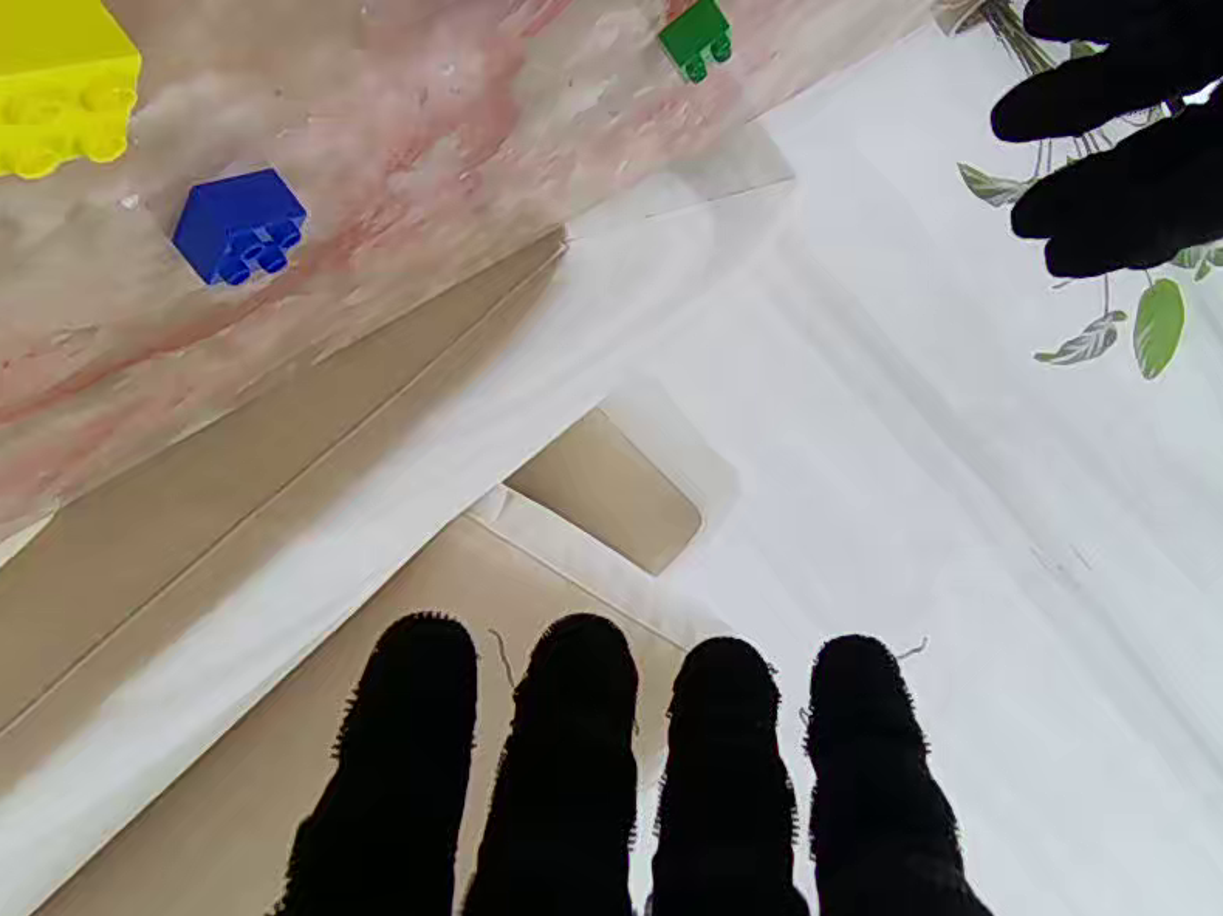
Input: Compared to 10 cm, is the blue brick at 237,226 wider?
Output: no
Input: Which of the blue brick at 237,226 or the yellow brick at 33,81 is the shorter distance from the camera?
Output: Pretty sure it's the yellow brick.
